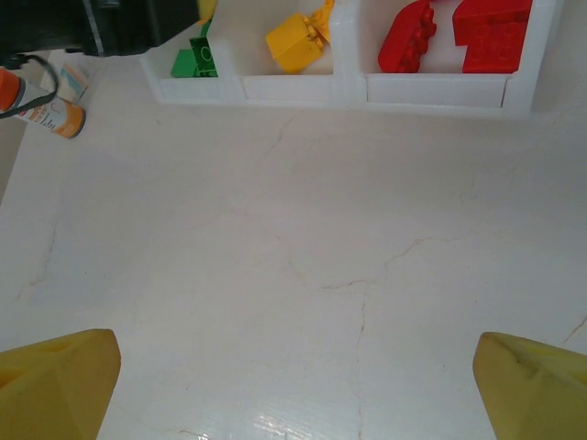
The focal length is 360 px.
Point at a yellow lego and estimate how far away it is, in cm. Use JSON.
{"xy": [294, 43], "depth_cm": 32.0}
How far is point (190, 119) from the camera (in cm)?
41.9
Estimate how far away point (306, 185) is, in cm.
32.0
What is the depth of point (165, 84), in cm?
38.9
